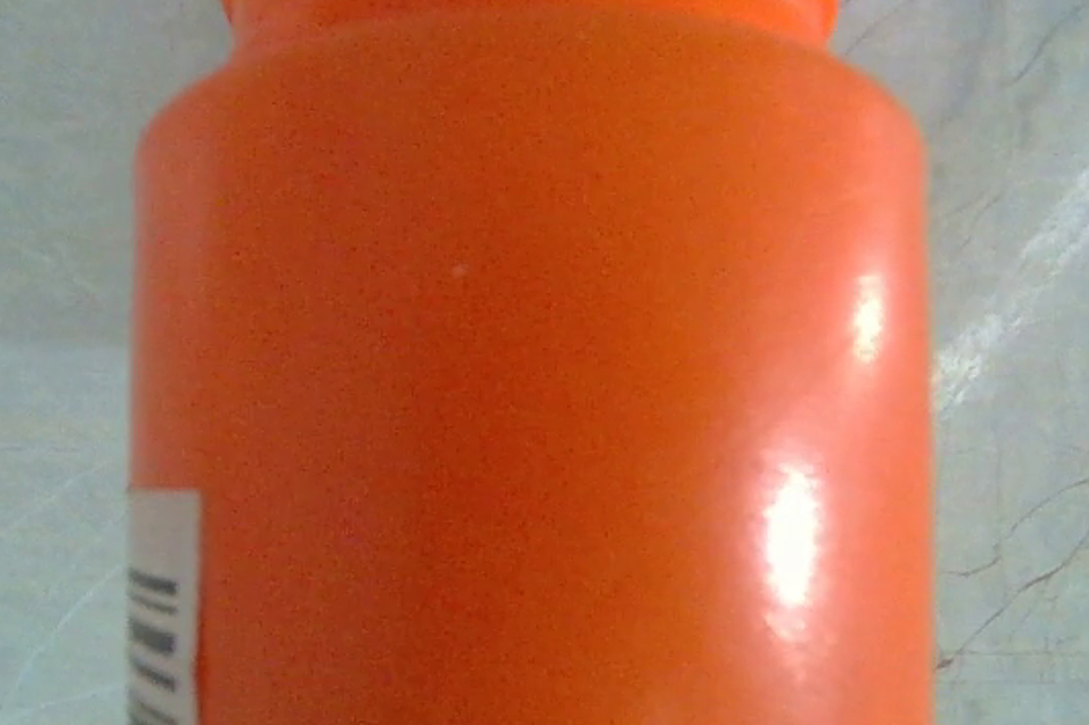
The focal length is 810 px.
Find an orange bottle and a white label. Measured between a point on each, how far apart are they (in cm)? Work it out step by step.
Orange bottle: at (531, 572), depth ≈ 4.4 cm
White label: at (162, 517), depth ≈ 5.3 cm
Difference across the image ≈ 2.4 cm
Depth difference = 5.3 − 4.4 = 0.9 cm
Total distance = √(difference across the image² + depth difference²) = √(2.4² + 0.9²) = 2.6 cm
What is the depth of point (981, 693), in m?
0.14
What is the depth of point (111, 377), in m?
0.13
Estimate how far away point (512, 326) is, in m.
0.04
